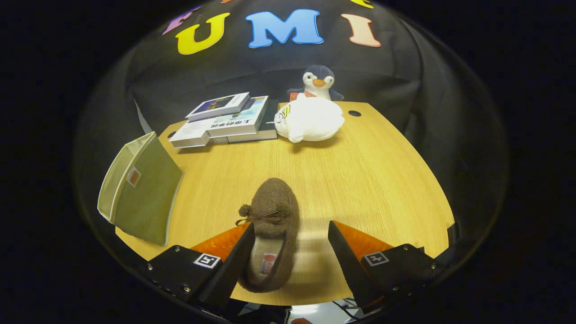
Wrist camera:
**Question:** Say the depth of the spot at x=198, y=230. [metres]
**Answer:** 0.259

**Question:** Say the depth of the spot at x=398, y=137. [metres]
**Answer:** 0.402

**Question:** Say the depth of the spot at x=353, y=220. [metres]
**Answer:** 0.253

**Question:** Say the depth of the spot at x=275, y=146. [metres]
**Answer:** 0.411

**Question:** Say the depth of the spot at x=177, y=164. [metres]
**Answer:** 0.410

